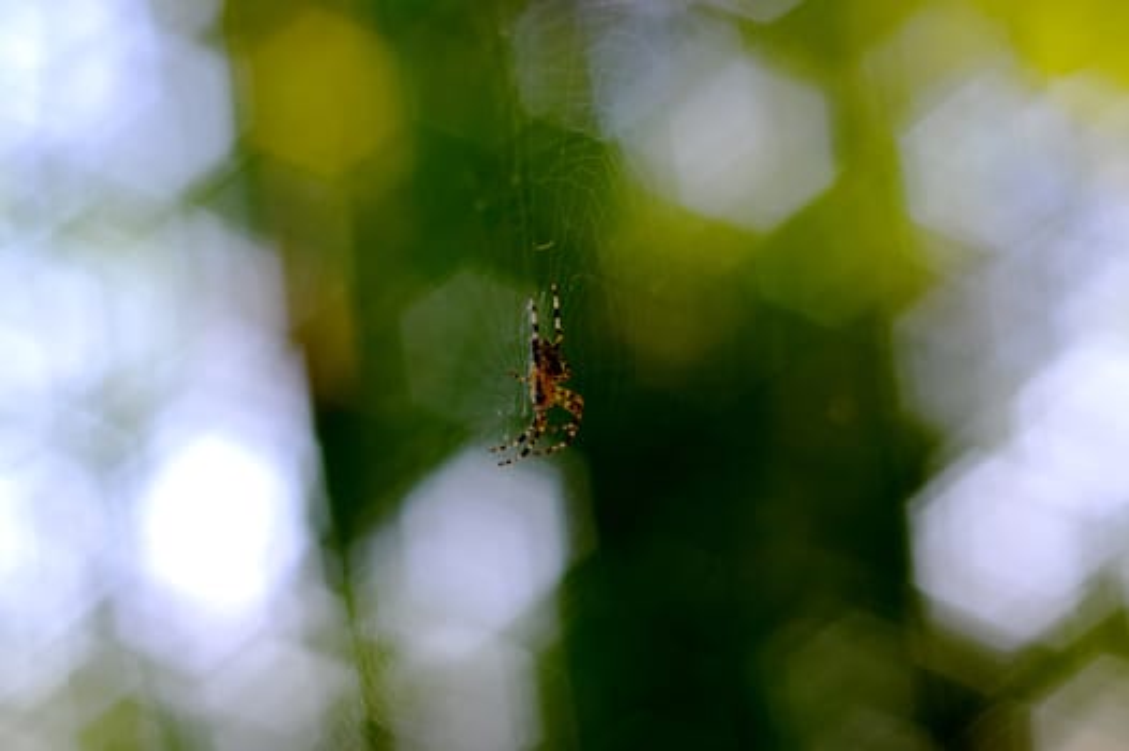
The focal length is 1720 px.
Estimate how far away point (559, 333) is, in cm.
29.6
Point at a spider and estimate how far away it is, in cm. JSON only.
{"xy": [546, 393], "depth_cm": 29.7}
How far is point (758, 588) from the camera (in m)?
0.247
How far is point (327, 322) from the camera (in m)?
0.253
